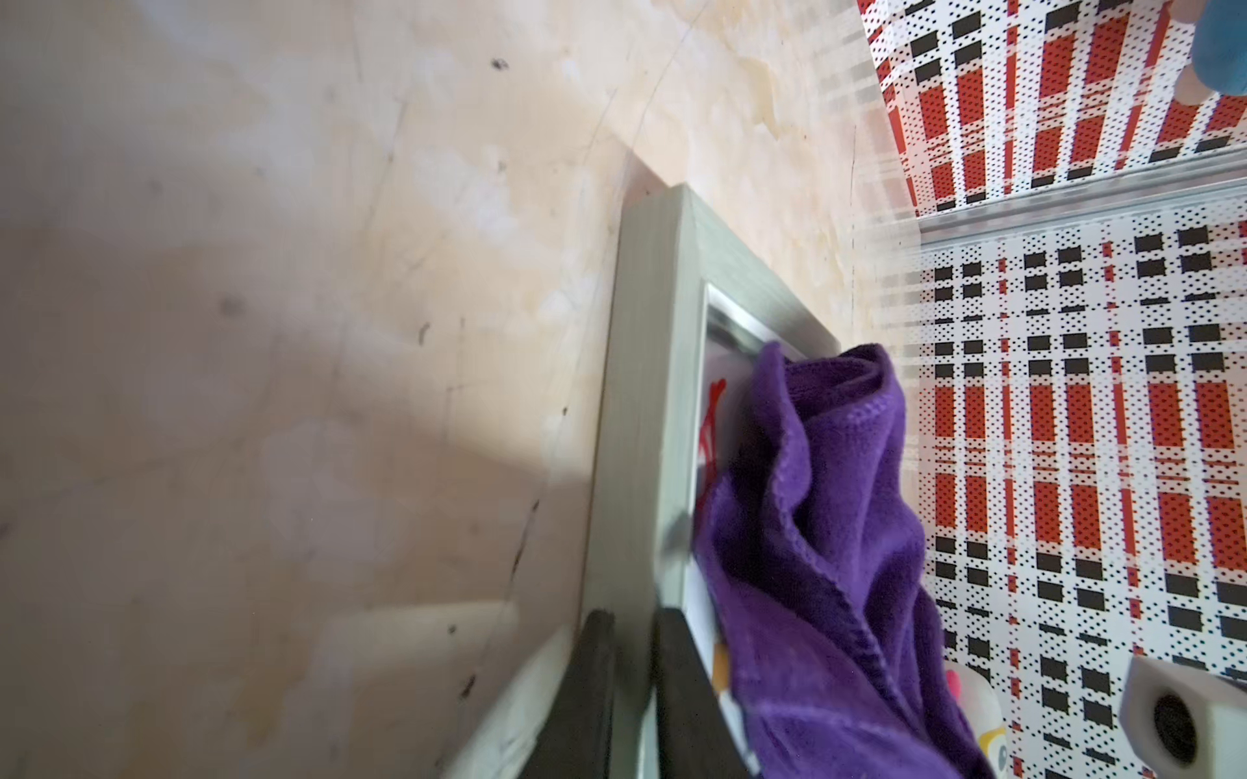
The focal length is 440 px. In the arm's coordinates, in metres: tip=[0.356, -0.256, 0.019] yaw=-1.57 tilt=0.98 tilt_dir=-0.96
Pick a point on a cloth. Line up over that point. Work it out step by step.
Cloth: pixel (823, 539)
Going straight down, the gripper lands at: (627, 631)
Offset right in the image ≈ 0.054 m
Offset up in the image ≈ 0.011 m
Image right, in the arm's axes = (cos(yaw), sin(yaw)) = (cos(-1.57), sin(-1.57)) = (0.001, -1.000)
Image up, in the arm's axes = (-sin(yaw), cos(yaw)) = (1.000, 0.001)
Move = offset right × image right + offset up × image up = 0.054 × (0.001, -1.000) + 0.011 × (1.000, 0.001) = (0.011, -0.054) m
Goal = tip + move = (0.356, -0.256) + (0.011, -0.054) = (0.367, -0.310) m
Distance to move = √(0.011² + (-0.054)²) = 0.055 m
Already lined up (within 0.02 m)? 0.055 ≥ 0.02, so no
